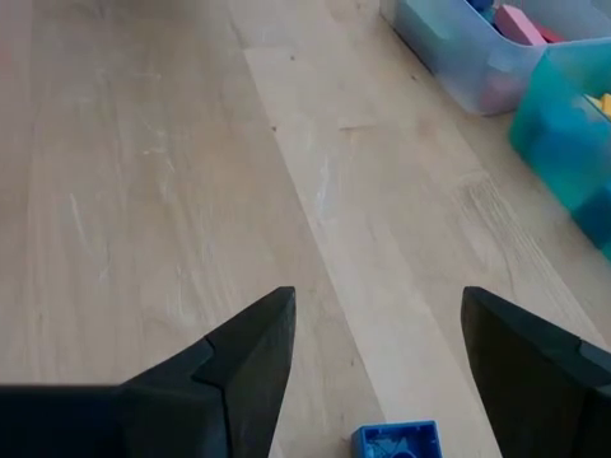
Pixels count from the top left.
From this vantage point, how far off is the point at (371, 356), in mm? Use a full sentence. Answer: The point at (371, 356) appears at a camera distance of 200 mm.
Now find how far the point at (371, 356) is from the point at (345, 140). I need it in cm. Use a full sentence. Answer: Taking depth into account, the point at (345, 140) and the point at (371, 356) are 15.0 cm apart.
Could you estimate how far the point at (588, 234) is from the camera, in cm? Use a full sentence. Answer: Along the camera's viewing axis, the point at (588, 234) is 26.1 cm out.
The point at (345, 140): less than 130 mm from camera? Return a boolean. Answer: False
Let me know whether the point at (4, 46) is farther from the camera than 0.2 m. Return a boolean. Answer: True
